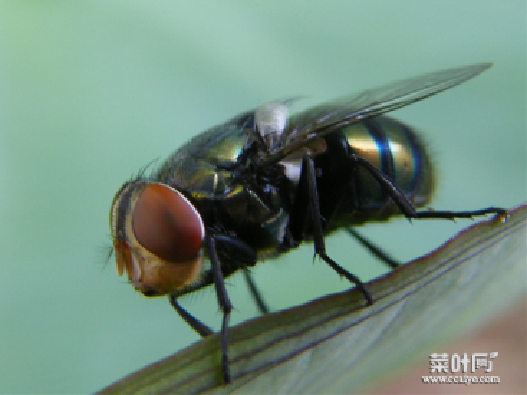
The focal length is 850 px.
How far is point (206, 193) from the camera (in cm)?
2.3
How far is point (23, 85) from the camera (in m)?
0.030
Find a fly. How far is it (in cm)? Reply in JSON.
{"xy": [274, 193], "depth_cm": 2.4}
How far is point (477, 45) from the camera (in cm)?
3.1
